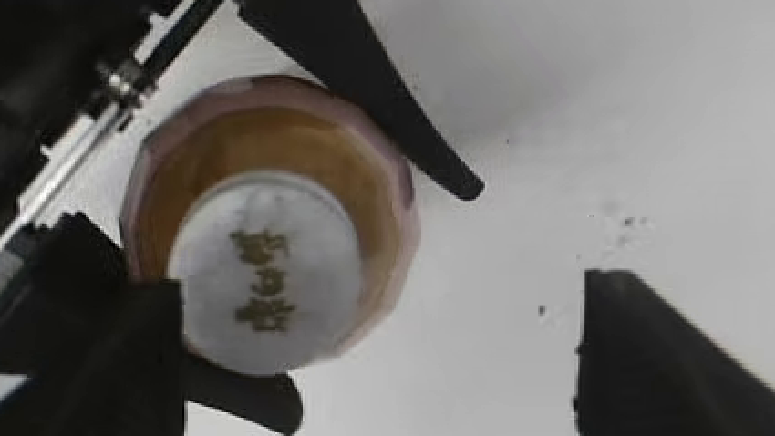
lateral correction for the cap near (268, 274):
left
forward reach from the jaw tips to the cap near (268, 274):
0.6 cm
